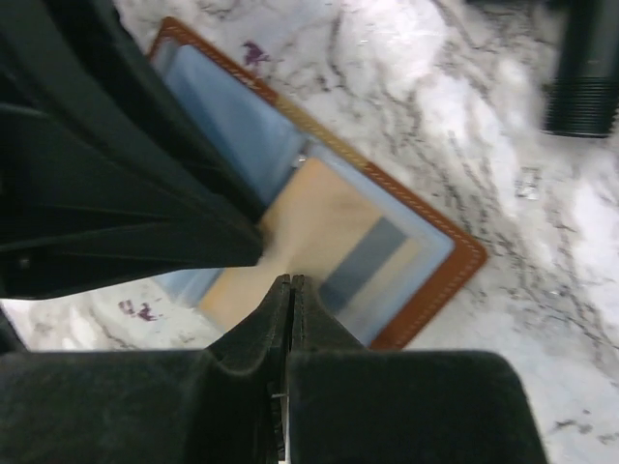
depth check: point [440, 313] beyond point [140, 107]?
A: No B: Yes
=> B: Yes
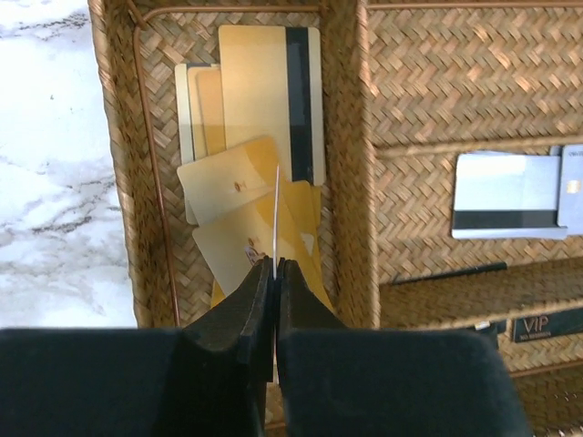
depth check: point [341, 139] beyond point [424, 286]?
A: Yes B: No
=> B: No
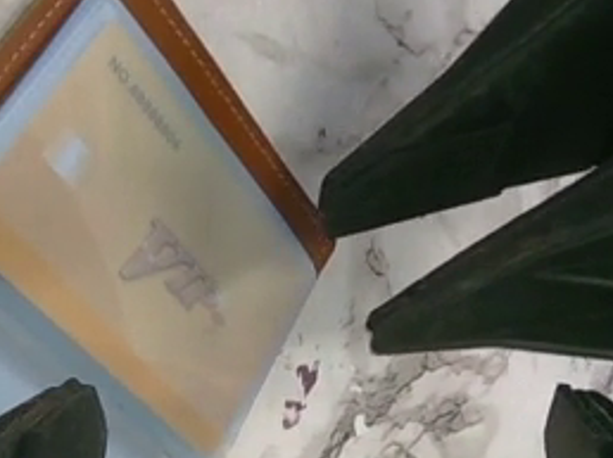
depth check: point [245, 392] beyond point [512, 193]?
A: No B: Yes
=> A: No
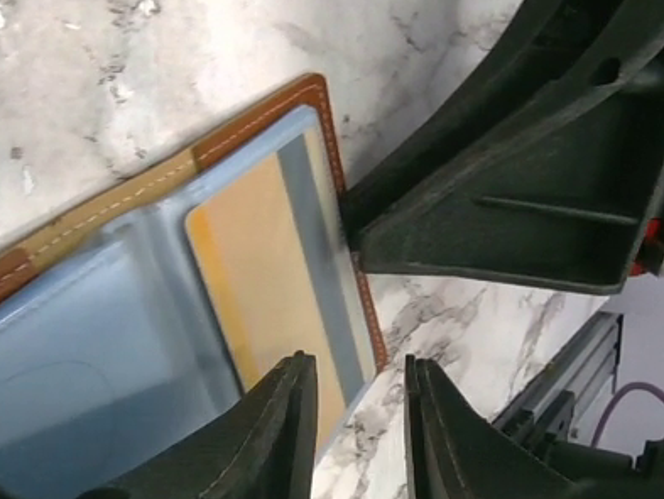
depth check: point [352, 186] beyond point [181, 278]?
A: Yes B: No
=> A: Yes
